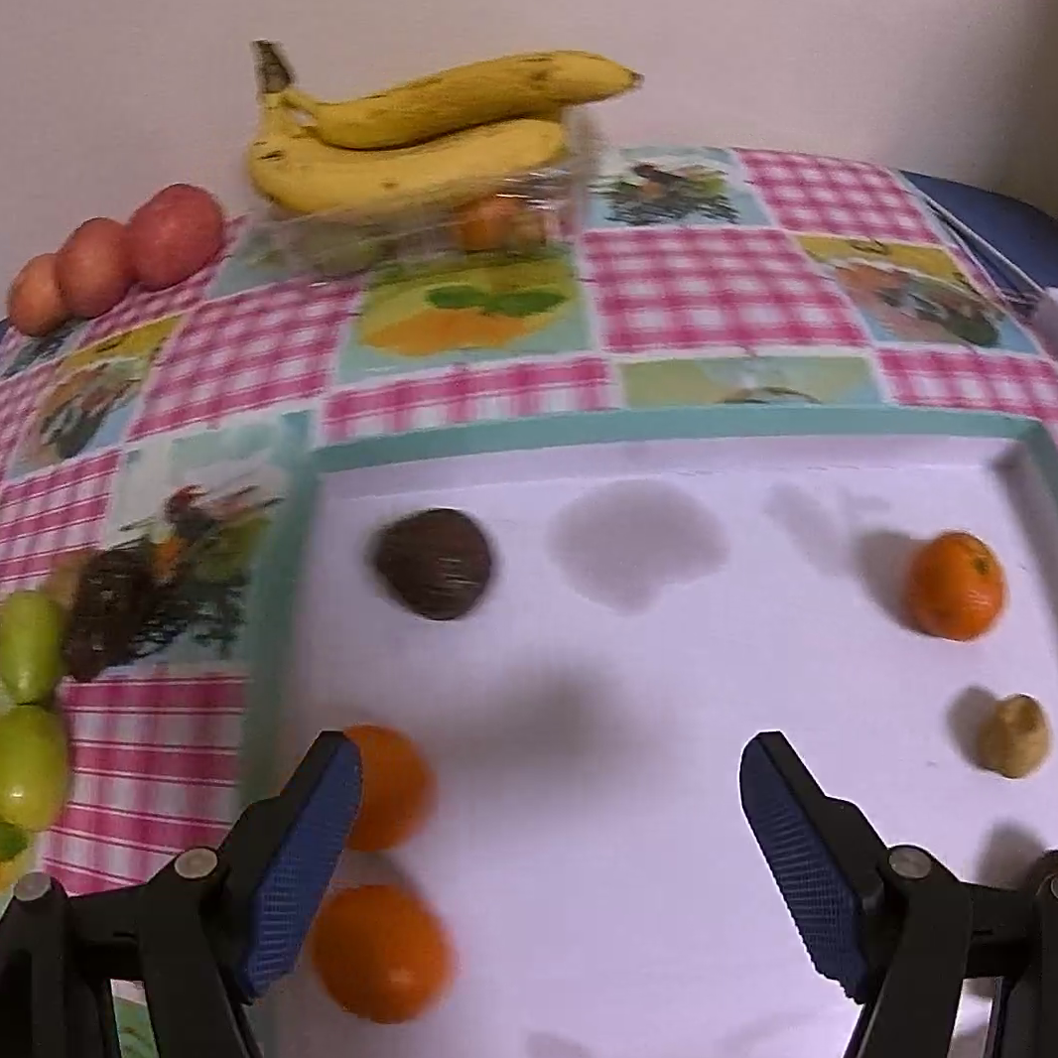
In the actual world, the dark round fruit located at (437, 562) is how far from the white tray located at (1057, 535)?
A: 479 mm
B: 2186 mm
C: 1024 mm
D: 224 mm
D
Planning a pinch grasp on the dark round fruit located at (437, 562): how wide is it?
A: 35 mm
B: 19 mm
A
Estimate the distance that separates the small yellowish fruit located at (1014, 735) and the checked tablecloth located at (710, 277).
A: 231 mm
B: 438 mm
A
